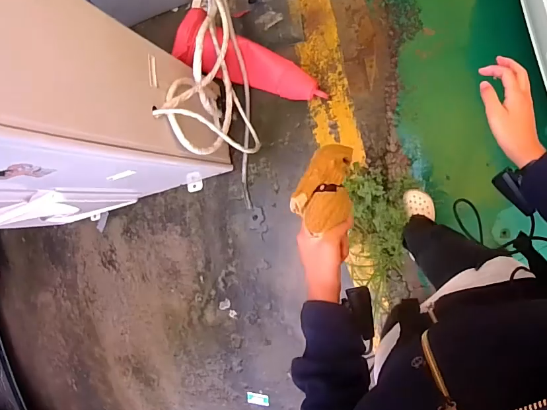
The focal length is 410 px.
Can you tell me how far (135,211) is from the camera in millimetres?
1658

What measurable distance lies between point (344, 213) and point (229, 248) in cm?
110.0

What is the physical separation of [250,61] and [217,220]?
1.963ft

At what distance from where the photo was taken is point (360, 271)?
1.336 metres

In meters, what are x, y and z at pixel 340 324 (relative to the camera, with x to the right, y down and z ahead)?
(0.077, 0.152, 0.501)

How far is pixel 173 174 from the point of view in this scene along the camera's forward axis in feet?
5.120

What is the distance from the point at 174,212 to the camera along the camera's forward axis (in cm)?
163.0

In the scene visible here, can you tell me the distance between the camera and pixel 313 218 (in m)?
0.507

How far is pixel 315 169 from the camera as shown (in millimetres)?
513

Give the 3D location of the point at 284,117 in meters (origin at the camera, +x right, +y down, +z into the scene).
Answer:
(0.034, -0.318, 1.481)

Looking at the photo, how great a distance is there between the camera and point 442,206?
1459 millimetres

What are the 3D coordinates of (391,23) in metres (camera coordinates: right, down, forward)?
(0.404, -0.665, 1.338)

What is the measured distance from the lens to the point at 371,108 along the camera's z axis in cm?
138.2

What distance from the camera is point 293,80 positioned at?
1.396m

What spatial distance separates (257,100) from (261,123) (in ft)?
0.296

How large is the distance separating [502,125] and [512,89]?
52mm
